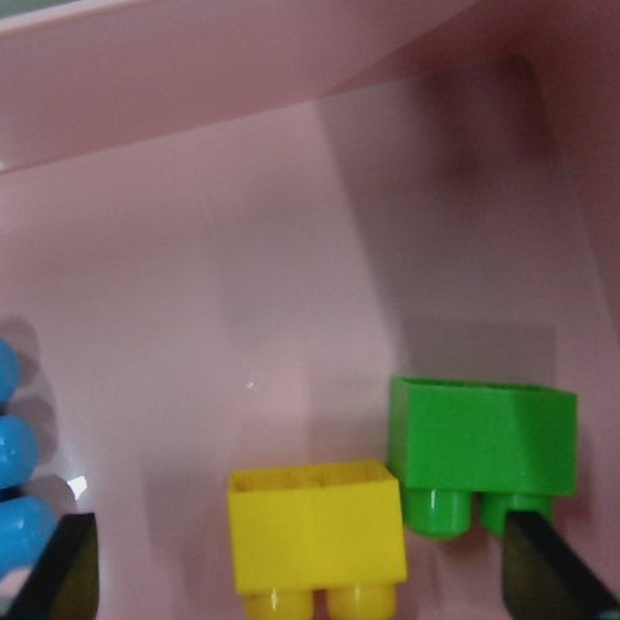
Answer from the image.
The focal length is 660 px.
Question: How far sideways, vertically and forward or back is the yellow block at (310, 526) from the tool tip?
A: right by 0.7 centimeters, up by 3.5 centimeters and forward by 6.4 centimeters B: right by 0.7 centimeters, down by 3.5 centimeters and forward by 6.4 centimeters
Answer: B

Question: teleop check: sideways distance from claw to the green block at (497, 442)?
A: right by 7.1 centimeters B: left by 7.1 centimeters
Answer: A

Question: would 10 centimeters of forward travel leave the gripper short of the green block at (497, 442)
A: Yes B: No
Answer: B

